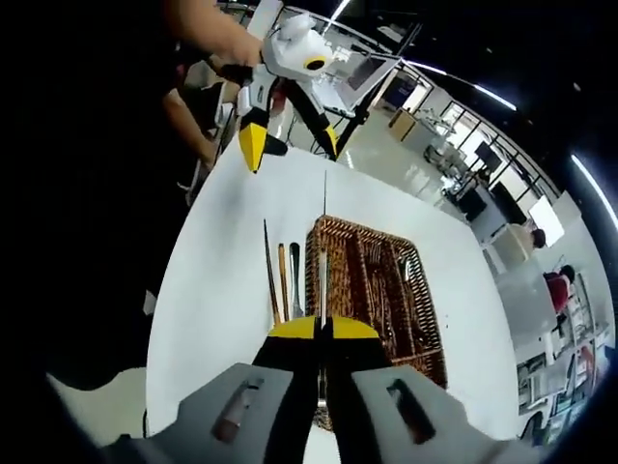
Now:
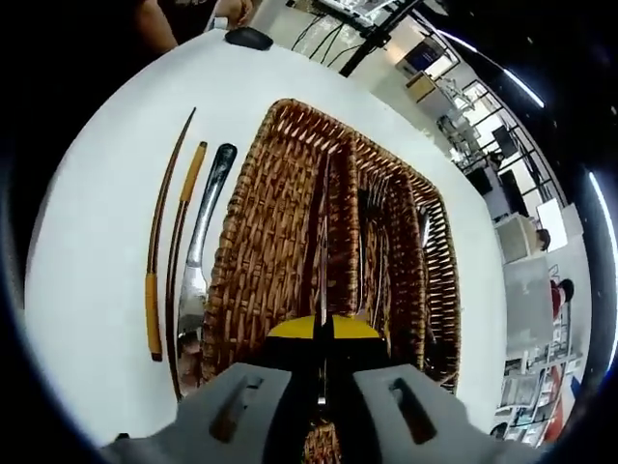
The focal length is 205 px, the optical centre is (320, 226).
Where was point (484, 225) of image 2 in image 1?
[470, 250]
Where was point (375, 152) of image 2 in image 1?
[370, 232]
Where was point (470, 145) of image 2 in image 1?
[459, 168]
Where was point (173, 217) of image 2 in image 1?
[279, 285]
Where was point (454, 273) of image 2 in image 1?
[427, 291]
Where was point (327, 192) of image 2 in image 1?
[348, 261]
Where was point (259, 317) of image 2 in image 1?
hidden
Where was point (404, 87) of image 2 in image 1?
[386, 128]
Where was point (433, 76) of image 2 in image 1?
[411, 110]
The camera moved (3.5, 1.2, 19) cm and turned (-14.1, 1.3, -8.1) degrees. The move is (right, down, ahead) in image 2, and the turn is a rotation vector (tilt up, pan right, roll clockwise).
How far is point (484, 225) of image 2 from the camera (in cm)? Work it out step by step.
In image 1: (470, 250)
Lens distortion: too large to triangulate
Estimated depth ≈ 59.1 cm
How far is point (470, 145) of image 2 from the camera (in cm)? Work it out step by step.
In image 1: (459, 168)
Lens distortion: too large to triangulate
Estimated depth ≈ 398.2 cm
